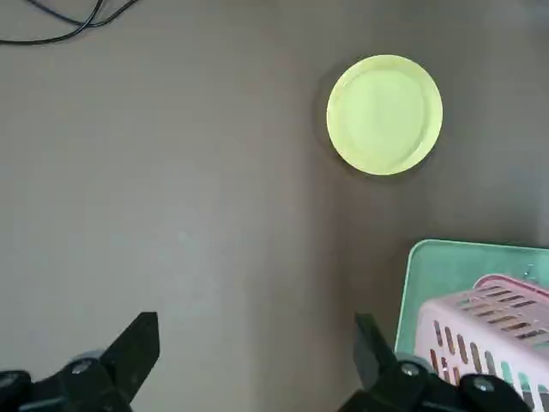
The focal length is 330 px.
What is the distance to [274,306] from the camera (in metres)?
0.580

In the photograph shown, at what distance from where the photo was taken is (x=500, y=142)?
551 mm

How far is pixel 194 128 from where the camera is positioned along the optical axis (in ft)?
1.773

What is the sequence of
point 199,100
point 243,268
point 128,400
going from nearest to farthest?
point 128,400, point 199,100, point 243,268

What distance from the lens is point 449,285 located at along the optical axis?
577 millimetres

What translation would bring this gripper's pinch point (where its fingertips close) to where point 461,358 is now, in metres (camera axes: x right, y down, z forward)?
(0.191, 0.095, 0.170)

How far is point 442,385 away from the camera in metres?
0.097

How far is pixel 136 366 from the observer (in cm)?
11.9

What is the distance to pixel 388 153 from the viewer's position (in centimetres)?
54.6

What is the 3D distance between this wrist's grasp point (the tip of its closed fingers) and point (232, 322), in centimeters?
45.6

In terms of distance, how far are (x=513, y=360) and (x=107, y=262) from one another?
56.7 cm

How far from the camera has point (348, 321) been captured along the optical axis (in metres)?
0.586

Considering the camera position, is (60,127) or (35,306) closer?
(60,127)

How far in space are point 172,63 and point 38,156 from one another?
0.270m

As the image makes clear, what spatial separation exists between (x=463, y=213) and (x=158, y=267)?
1.740ft

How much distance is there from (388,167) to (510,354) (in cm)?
32.9

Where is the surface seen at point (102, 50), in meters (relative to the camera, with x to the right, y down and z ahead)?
(-0.275, -0.254, 0.523)

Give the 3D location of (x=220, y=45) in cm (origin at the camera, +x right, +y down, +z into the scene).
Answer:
(-8.9, -26.1, 52.5)

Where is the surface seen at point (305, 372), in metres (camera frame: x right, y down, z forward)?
(0.054, 0.292, 0.597)

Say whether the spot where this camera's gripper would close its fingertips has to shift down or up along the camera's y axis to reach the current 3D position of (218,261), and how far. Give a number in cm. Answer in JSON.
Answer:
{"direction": "down", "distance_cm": 3.6}

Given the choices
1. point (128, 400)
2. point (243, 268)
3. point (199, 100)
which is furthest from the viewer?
point (243, 268)

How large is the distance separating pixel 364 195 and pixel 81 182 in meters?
0.472

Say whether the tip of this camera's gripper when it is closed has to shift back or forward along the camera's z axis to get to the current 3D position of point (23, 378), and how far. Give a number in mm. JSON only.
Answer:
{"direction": "back", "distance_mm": 63}

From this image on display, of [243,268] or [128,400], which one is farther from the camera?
[243,268]

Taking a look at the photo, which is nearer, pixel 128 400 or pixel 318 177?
pixel 128 400

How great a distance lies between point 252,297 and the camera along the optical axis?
0.578 meters

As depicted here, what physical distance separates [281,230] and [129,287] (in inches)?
11.05
